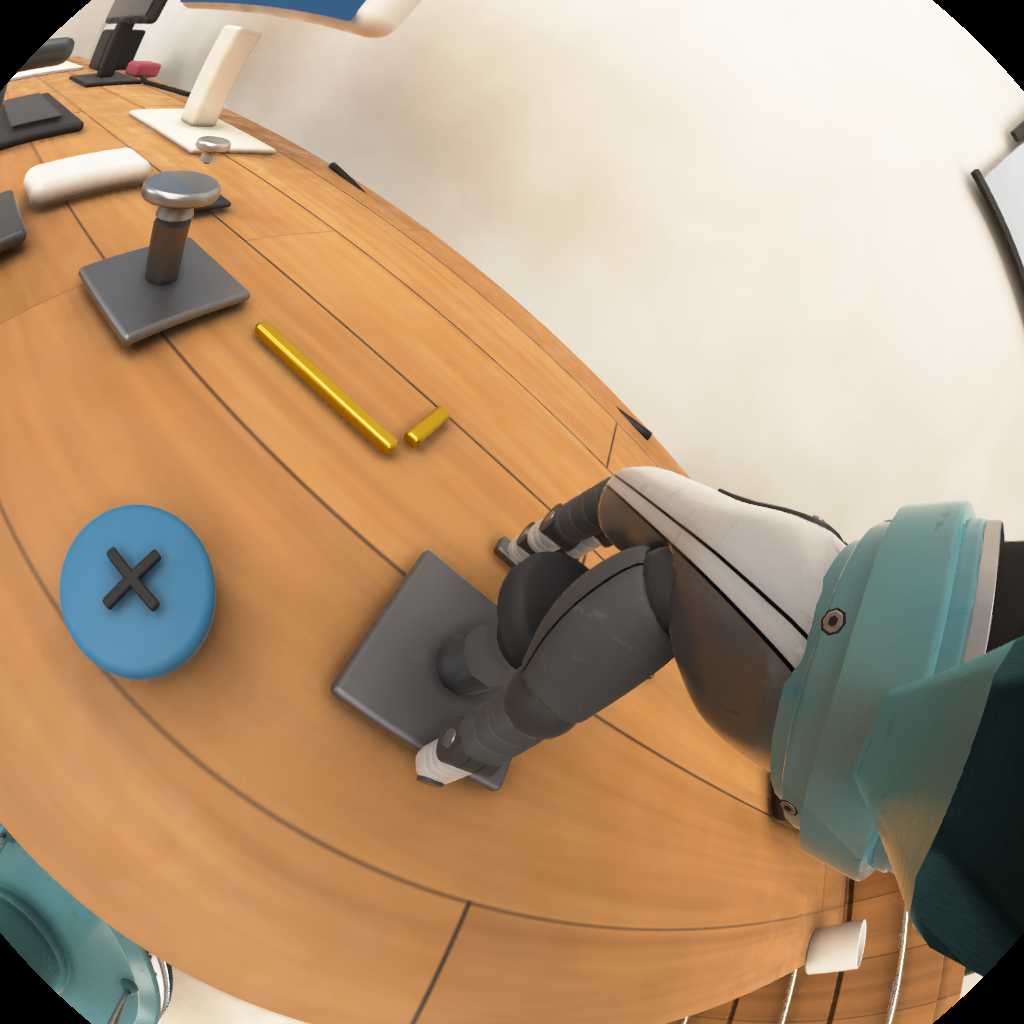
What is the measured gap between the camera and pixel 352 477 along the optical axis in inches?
8.13

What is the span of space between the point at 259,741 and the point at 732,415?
33.85 inches

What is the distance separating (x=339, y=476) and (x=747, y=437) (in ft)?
2.62

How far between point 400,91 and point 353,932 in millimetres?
1133

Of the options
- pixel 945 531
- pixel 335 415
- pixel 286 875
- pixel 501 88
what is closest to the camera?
pixel 945 531

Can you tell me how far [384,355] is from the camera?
0.28 meters

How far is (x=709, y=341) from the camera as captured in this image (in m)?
0.65

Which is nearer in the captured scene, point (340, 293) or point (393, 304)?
point (340, 293)

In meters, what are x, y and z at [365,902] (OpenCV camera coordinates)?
(-0.058, 0.154, 0.096)

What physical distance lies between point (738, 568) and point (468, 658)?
0.384 ft

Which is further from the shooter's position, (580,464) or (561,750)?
(580,464)

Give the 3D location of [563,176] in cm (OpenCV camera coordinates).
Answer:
(9.4, -61.5, 54.6)

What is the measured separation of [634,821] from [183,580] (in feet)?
0.90

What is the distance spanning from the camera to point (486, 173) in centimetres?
57.6

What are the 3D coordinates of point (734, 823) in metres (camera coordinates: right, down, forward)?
(0.205, 0.287, 0.248)

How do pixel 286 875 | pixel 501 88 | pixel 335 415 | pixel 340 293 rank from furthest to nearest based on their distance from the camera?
pixel 501 88 > pixel 340 293 > pixel 335 415 > pixel 286 875

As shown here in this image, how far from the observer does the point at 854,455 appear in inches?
25.41

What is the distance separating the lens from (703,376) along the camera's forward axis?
2.270ft

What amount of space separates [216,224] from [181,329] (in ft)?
0.56

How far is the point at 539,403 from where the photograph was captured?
0.40 m

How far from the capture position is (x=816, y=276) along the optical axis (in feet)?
1.62

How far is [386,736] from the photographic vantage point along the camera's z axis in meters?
0.15

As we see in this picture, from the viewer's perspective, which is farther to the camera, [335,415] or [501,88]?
[501,88]
